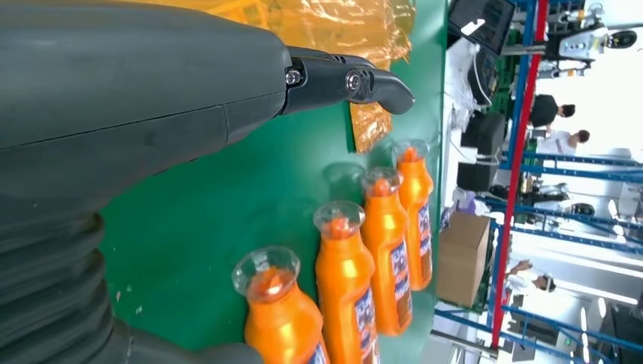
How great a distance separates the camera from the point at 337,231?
0.382 metres

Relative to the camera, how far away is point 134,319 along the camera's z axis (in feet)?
0.760

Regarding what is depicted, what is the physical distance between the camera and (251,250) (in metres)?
0.326
